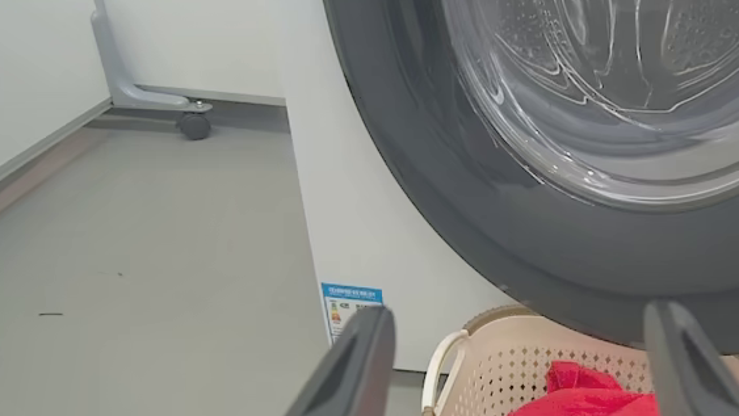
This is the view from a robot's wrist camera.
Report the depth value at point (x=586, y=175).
49.0 centimeters.
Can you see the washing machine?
Yes.
